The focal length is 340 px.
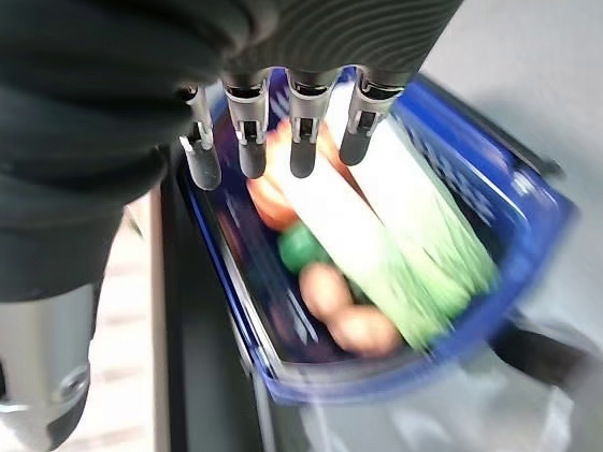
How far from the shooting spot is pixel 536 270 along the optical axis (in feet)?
1.025

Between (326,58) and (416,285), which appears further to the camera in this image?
(416,285)

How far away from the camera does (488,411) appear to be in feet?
1.951

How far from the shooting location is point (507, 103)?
74.5 cm

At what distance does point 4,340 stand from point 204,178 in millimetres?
115

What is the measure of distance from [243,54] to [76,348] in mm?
78

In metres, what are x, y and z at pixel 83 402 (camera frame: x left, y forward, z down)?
(0.054, 0.078, 0.044)

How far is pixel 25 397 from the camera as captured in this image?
0.064 metres

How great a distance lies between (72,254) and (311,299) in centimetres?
45.5

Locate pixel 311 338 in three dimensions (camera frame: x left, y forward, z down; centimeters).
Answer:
(-1.3, 47.8, 16.2)

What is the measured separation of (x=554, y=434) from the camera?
1.812ft

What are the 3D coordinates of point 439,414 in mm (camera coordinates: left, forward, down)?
(-250, 622, 347)

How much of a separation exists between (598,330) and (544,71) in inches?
19.71

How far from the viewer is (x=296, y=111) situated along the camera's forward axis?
15.5 cm

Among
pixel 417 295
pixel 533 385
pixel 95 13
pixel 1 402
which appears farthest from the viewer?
pixel 533 385

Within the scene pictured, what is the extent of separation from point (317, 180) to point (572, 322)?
475mm

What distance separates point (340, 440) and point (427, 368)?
469 mm

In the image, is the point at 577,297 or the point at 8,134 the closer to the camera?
the point at 8,134

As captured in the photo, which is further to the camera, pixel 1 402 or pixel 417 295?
pixel 417 295

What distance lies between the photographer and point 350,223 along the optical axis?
46.8 cm

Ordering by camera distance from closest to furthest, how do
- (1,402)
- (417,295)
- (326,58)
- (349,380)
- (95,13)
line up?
(95,13), (1,402), (326,58), (349,380), (417,295)

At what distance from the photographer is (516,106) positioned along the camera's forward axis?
73.4 cm

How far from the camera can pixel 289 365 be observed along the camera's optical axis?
376mm
